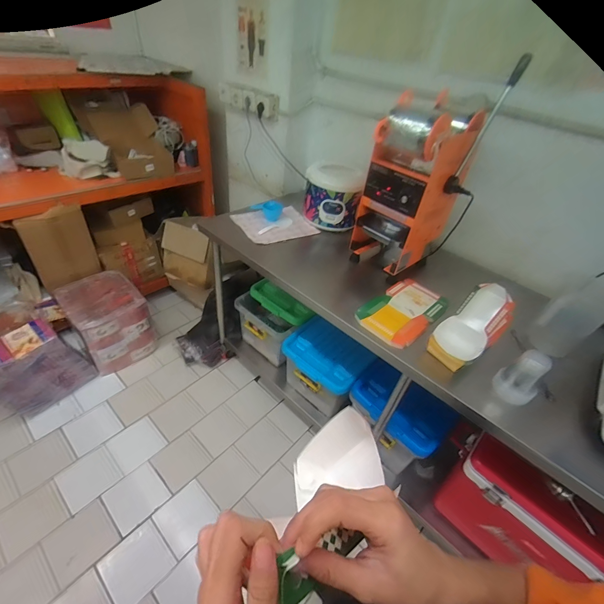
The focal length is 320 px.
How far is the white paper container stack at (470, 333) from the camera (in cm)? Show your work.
Endpoints: (438, 361), (508, 293)
True size ≈ 25.5 cm
Size in pixels = √((508 - 438)² + (361 - 293)²) = 98 px
Depth = focal length · true size / size in pixels = 320 · 25.5 / 98 = 83.3 cm
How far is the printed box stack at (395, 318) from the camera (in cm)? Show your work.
Endpoints: (375, 336), (425, 288)
True size ≈ 21.7 cm
Size in pixels = √((425 - 375)² + (336 - 288)²) = 69 px
Depth = focal length · true size / size in pixels = 320 · 21.7 / 69 = 100.6 cm
